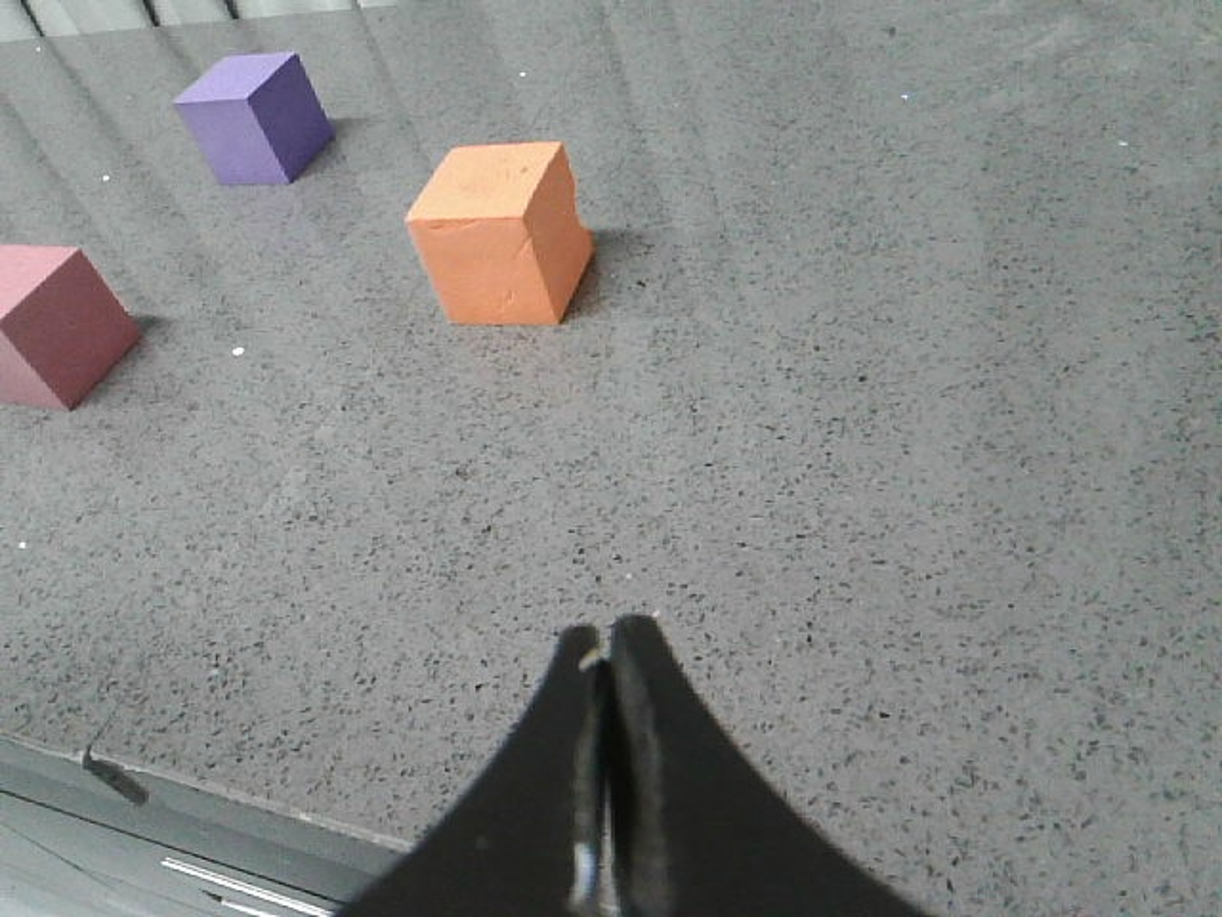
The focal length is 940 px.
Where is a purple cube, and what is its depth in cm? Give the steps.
Pixel: (252, 113)
Edges: (223, 58), (293, 181)
Size in pixels = sqrt((293 - 223)^2 + (181 - 58)^2) = 142 px
Actual size ≈ 9.1 cm
Distance = focal length * actual size / size in pixels = 940 * 9.1 / 142 = 60.2 cm
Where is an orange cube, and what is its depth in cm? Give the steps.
Pixel: (503, 239)
Edges: (493, 146), (504, 324)
Size in pixels = sqrt((504 - 493)^2 + (324 - 146)^2) = 178 px
Actual size ≈ 8.3 cm
Distance = focal length * actual size / size in pixels = 940 * 8.3 / 178 = 43.8 cm
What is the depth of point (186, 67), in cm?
80.1
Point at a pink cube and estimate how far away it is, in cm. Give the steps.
Pixel: (65, 329)
Edges: (69, 249), (69, 407)
Size in pixels = 407 - 249 = 158 px
Actual size ≈ 8.0 cm
Distance = focal length * actual size / size in pixels = 940 * 8.0 / 158 = 47.6 cm
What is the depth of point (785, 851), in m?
0.067
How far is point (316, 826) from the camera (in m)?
0.300
